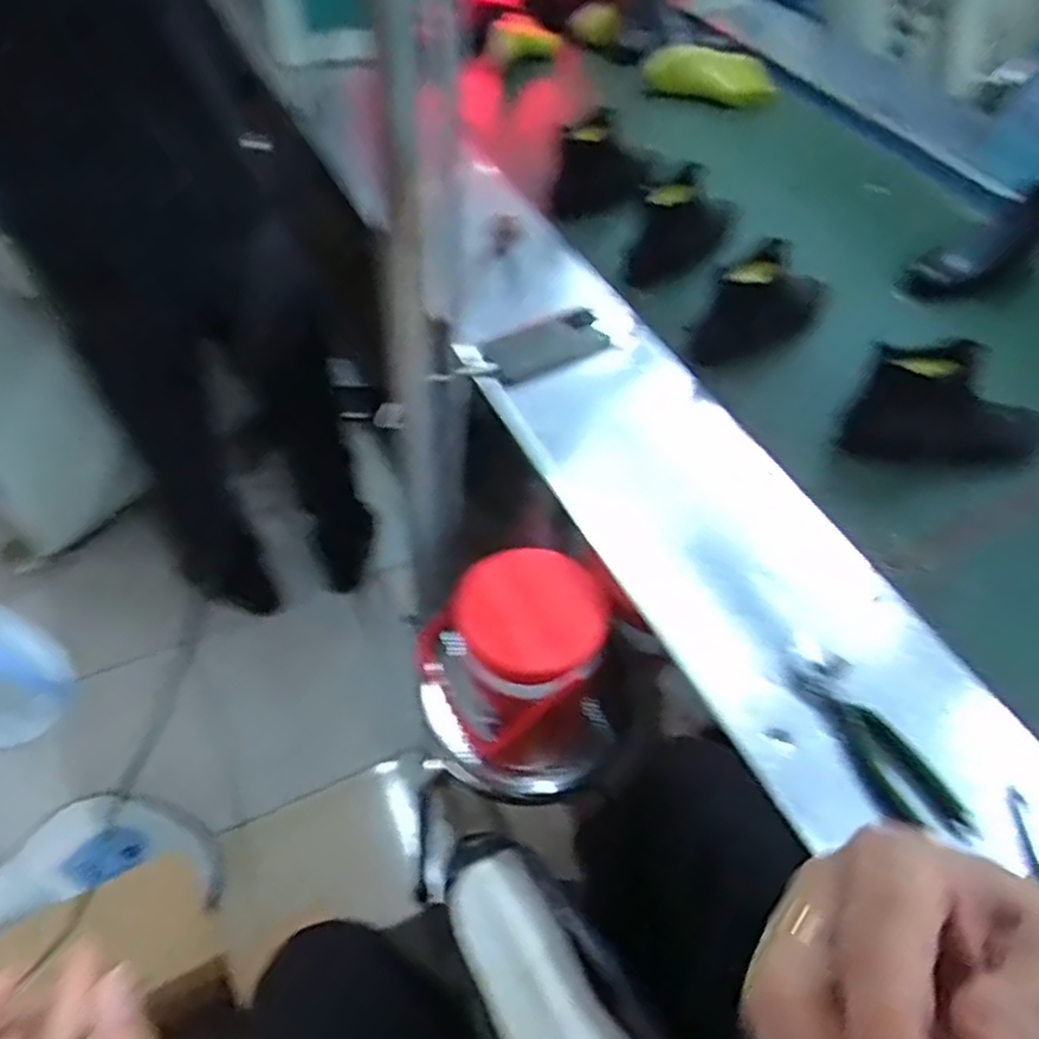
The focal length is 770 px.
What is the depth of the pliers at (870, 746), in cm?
62.8
